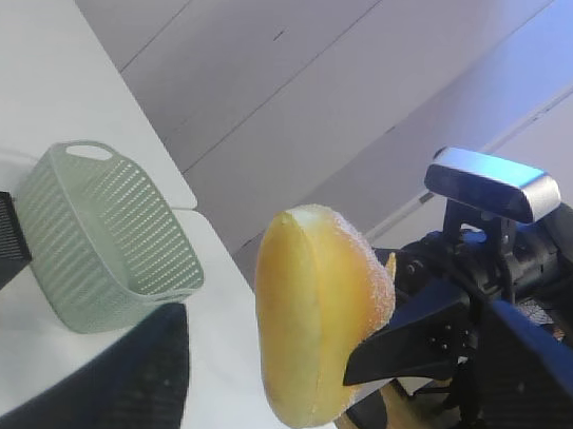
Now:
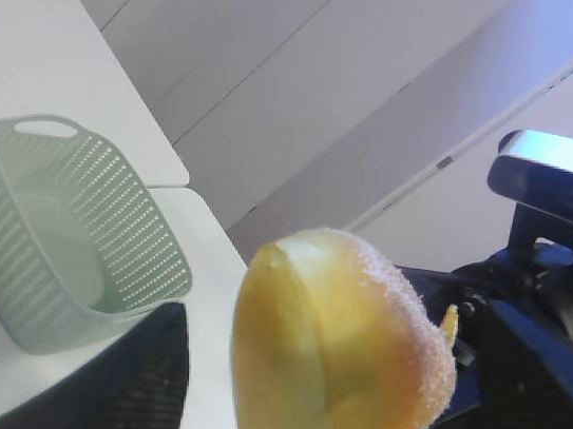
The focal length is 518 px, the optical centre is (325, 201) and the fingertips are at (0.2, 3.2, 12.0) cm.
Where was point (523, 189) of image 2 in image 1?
[448, 187]
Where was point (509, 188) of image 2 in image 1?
[439, 187]
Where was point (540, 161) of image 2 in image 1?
[456, 167]
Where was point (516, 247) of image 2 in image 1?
[448, 230]
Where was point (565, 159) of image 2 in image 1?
[470, 166]
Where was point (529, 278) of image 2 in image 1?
[451, 248]
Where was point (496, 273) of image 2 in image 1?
[429, 245]
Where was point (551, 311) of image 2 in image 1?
[466, 270]
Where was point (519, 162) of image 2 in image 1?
[444, 169]
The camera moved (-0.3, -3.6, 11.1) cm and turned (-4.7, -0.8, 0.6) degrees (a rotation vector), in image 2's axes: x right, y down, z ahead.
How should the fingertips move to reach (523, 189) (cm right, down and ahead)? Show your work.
In image 1: (448, 187)
Lens distortion: small
Corrected for the turn = (448, 187) rotated by (4.7, 0.8, -0.6) degrees = (456, 143)
Parallax in x = 456 - 523 = -67 px
Pixels from centre = 456 - 325 = 131 px
Depth = (focal length · move right - pixels from centre · move ahead) / parallax = (518 · (-0.3) - 131 · 11.1) / (-67) = (-155.4 - 1454.1) / (-67) = -1609.5 / (-67) = 24.0 cm
Right of the camera = (x - centre x) · depth / focal length = (523 - 325) · 24.0 / 518 = 9.2 cm
Down from the camera = (y - centre y) · depth / focal length = (189 - 201) · 24.0 / 518 = -0.6 cm
From the fingertips = (right, down, depth) - fingertips = (9.2, -0.6, 24.0) - (0.2, 3.2, 12.0) = (9.0, -3.8, 12.0) cm
Is that point where the fingertips would close? no
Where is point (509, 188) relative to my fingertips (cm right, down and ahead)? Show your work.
In image 1: (439, 187)
Lens distortion: small
Corrected for the turn = (439, 187) rotated by (4.7, 0.8, -0.6) degrees = (447, 143)
Parallax in x = 447 - 509 = -62 px
Pixels from centre = 447 - 325 = 122 px
Depth = (focal length · move right - pixels from centre · move ahead) / parallax = (518 · (-0.3) - 122 · 11.1) / (-62) = (-155.4 - 1354.2) / (-62) = -1509.6 / (-62) = 24.3 cm
Right of the camera = (x - centre x) · depth / focal length = (509 - 325) · 24.3 / 518 = 8.6 cm
Down from the camera = (y - centre y) · depth / focal length = (188 - 201) · 24.3 / 518 = -0.6 cm
From the fingertips = (right, down, depth) - fingertips = (8.6, -0.6, 24.3) - (0.2, 3.2, 12.0) = (8.4, -3.8, 12.3) cm
Is that point where the fingertips would close? no
